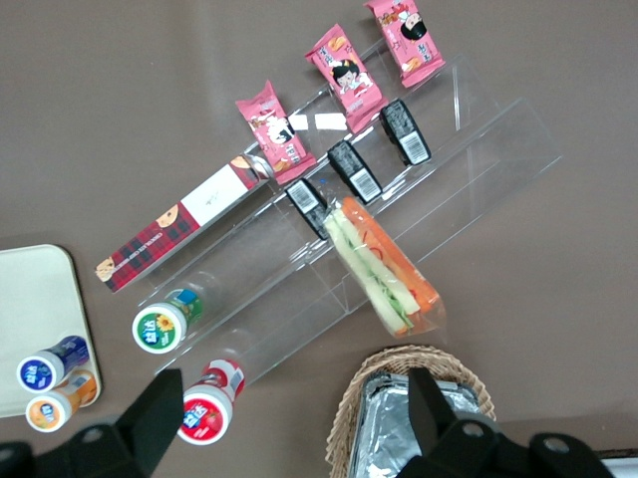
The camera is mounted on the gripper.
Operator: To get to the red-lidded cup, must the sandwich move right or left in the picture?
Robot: left
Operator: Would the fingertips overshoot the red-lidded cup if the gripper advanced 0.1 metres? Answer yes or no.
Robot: no
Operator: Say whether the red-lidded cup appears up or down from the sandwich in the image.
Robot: down
